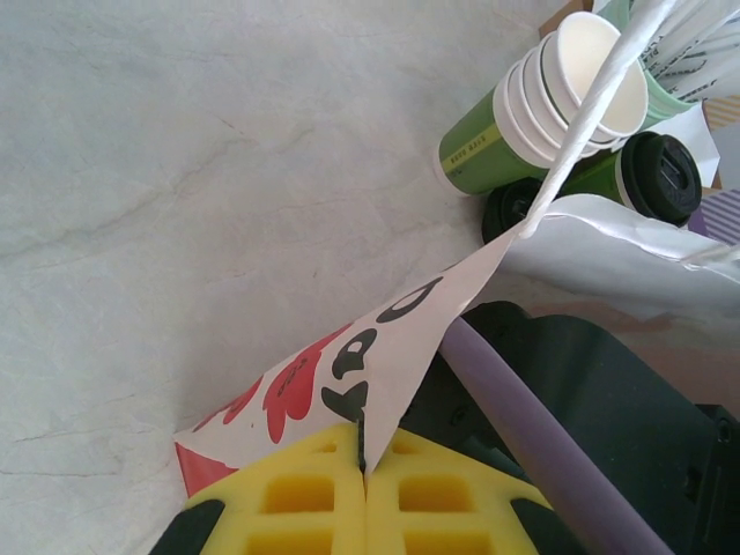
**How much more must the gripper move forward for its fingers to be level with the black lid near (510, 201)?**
333 mm

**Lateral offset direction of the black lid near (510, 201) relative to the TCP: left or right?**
right

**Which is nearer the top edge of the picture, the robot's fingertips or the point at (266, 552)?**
the robot's fingertips

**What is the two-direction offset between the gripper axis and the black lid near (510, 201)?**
right: 134 mm, down: 45 mm

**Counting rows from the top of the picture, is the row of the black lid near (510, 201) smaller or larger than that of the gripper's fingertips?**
smaller

